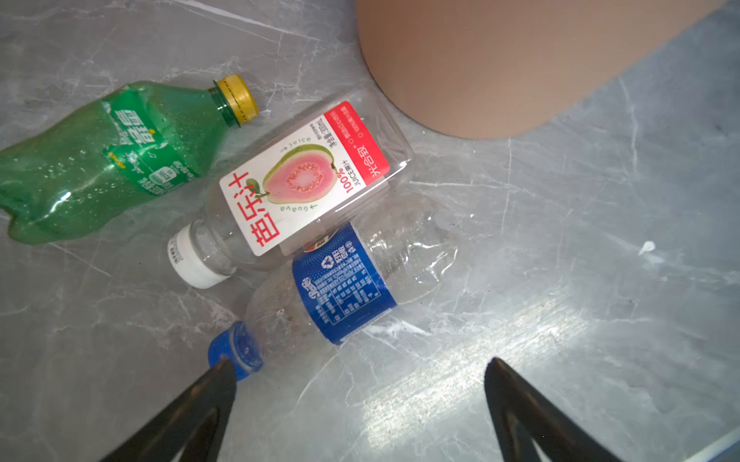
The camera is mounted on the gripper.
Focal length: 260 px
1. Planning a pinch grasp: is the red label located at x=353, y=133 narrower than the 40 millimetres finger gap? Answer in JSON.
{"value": true}
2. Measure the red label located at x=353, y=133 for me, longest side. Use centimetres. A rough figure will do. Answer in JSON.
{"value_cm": 5}
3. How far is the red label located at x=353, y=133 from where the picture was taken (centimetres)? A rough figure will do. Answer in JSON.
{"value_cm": 15}
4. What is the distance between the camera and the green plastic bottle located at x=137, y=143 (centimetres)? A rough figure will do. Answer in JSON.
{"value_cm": 15}
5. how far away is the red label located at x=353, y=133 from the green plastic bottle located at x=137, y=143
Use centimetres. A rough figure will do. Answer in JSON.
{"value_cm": 13}
